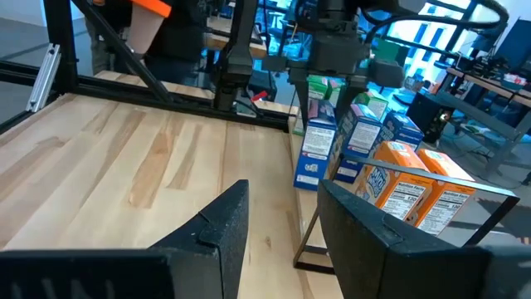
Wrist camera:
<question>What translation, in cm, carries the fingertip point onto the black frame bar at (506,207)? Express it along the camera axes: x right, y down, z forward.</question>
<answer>25.9, 4.8, 19.0</answer>
